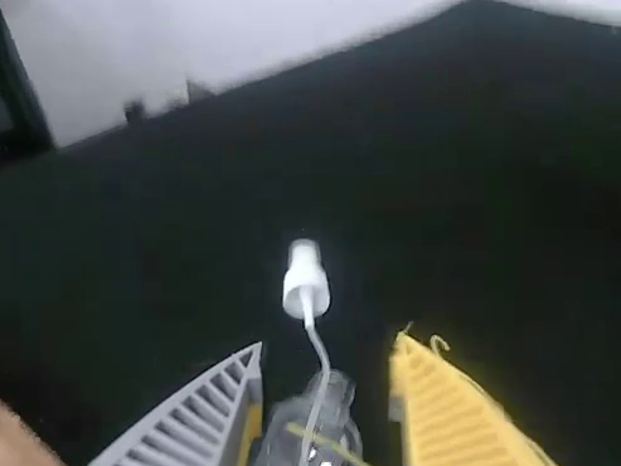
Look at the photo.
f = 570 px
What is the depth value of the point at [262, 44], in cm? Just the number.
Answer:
123
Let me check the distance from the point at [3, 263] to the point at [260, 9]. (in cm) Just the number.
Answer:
92
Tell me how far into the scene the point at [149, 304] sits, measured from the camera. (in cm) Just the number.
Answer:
35
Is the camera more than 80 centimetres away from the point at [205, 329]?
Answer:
no
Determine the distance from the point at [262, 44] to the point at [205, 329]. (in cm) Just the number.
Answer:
101
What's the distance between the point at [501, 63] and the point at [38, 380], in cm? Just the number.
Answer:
55
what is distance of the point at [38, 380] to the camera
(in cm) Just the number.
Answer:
31
